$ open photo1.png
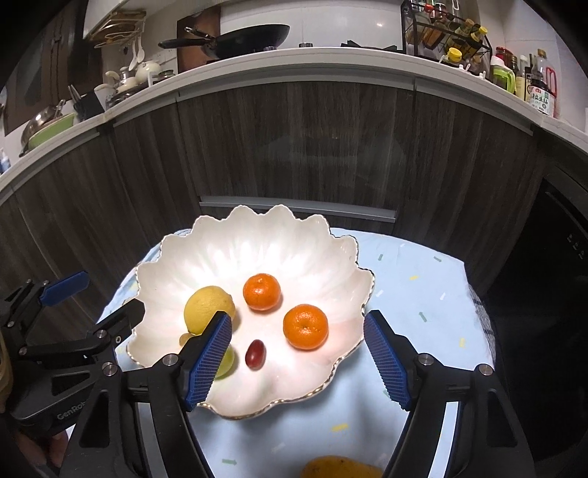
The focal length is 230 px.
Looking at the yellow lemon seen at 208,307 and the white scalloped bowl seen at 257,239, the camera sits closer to the yellow lemon.
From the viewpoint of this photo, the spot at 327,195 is 0.560 meters away.
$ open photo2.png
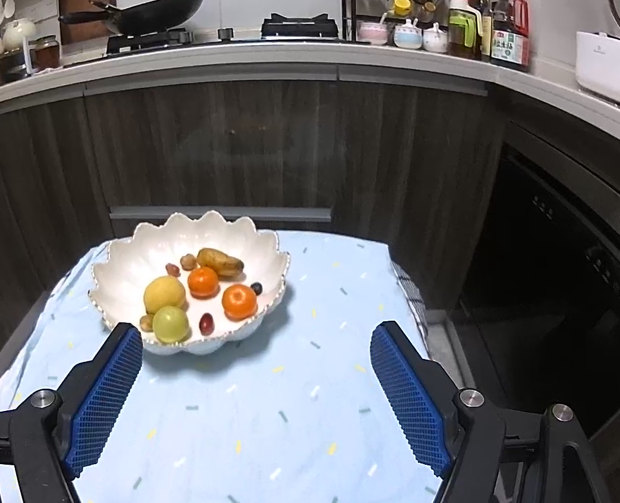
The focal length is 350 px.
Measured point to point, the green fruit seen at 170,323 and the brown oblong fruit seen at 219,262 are 0.131 meters apart.
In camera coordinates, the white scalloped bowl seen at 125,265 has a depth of 0.494 meters.
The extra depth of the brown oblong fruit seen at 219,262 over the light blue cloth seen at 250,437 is 0.172 meters.
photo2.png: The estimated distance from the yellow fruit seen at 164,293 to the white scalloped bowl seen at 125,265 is 0.119 meters.
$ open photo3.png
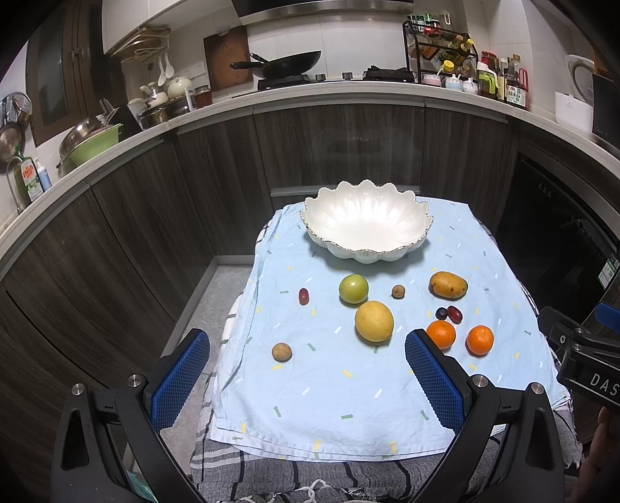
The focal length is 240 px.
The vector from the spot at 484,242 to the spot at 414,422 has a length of 0.432 meters.
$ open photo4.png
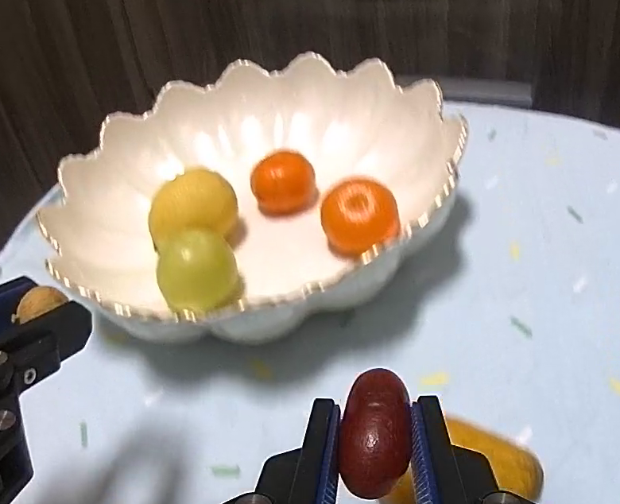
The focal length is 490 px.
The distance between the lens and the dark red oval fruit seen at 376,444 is 0.101 meters.
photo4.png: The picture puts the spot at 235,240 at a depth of 0.332 meters.
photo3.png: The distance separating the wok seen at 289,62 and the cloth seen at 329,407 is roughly 1.082 meters.
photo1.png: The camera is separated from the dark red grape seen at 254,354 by 0.212 meters.
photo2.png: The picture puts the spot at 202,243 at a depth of 0.570 meters.
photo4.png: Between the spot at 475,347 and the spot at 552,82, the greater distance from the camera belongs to the spot at 552,82.
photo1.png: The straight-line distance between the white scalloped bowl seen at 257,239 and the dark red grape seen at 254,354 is 0.176 meters.
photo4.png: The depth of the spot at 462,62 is 0.594 meters.
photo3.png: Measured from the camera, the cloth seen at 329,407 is 0.265 meters away.
